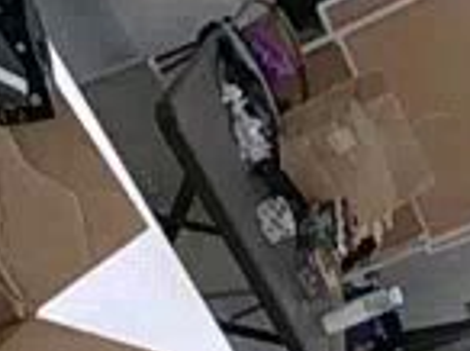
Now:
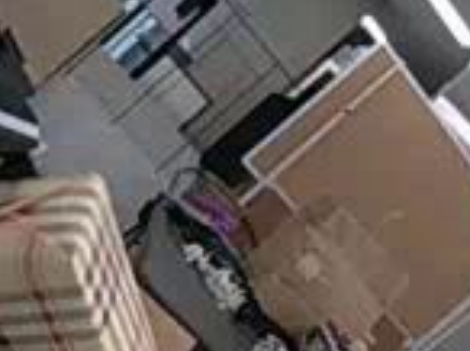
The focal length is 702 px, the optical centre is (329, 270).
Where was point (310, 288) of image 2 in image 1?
[337, 161]
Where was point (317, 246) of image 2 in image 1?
[354, 122]
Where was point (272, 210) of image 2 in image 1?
[332, 68]
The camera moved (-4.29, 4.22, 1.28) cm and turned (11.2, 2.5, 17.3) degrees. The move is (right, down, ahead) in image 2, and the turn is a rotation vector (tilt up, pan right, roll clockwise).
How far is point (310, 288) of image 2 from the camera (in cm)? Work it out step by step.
Match in image 1: (337, 161)
Lens distortion: small
Without the rotation = (337, 161) rotated by (-11.2, -2.5, -17.3) degrees = (295, 304)
Shift in y = 304 - 288 = 16 px
Pixels from centre = 304 - 270 = 34 px
Depth = (focal length * move down - pixels from centre * move ahead) / shift = (702 * 4.22 - 34 * 1.28) / 16 = (2962.44 - 43.52) / 16 = 2918.92 / 16 = 182.4 cm
